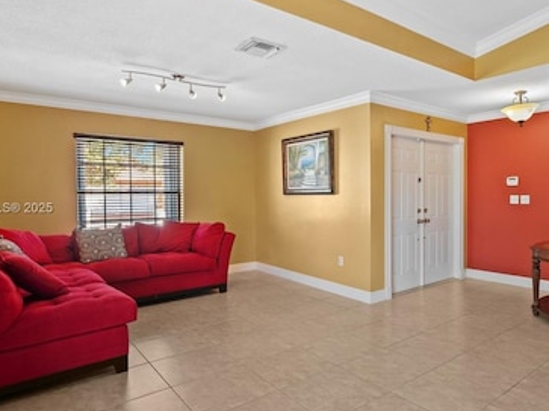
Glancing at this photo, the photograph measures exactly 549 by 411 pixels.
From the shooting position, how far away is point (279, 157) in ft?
20.6

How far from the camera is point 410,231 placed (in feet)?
16.4

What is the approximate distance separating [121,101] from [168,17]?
3.03 meters

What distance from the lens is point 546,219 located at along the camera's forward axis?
459cm

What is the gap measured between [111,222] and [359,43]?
14.5 feet

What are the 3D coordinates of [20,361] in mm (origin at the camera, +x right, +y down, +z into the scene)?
(-1579, 1008, 2787)

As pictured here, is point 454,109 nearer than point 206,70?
No

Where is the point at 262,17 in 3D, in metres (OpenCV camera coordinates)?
(-0.05, -1.31, 2.73)

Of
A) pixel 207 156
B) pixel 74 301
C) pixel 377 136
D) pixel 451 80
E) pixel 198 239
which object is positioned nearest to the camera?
pixel 74 301

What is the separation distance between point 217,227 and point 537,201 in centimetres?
446

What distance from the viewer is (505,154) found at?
5.04 m

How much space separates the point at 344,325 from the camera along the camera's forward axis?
3.80m

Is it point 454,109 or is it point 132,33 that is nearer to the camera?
point 132,33

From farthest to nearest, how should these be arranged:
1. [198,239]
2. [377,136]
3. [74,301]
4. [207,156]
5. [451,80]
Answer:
1. [207,156]
2. [198,239]
3. [377,136]
4. [451,80]
5. [74,301]

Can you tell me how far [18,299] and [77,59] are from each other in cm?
224

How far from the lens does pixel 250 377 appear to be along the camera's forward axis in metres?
2.84

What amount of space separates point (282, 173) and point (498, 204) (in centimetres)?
336

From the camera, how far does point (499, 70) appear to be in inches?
140

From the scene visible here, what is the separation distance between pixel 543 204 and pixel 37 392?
18.6 feet

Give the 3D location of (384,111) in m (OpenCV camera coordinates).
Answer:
(1.42, -1.19, 4.65)

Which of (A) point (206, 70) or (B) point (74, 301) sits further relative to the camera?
(A) point (206, 70)

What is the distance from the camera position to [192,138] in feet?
21.1

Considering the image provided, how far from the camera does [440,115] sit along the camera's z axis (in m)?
5.24
